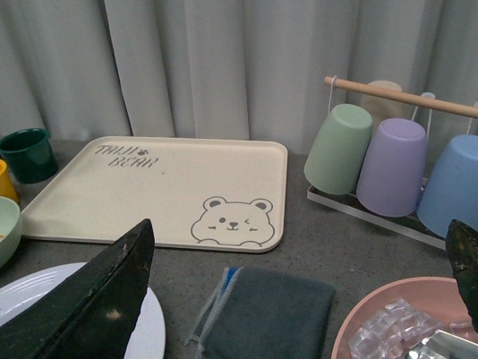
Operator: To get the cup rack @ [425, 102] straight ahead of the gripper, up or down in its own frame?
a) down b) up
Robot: a)
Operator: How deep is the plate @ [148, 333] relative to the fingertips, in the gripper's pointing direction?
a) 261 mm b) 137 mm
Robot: b)
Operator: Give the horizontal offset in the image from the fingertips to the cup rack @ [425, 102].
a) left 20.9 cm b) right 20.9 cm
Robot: b)
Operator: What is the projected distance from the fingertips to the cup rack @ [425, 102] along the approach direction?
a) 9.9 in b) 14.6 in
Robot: b)
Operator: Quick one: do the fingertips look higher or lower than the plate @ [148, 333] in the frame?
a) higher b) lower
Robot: a)
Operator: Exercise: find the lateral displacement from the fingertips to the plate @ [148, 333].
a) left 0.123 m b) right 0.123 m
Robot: a)
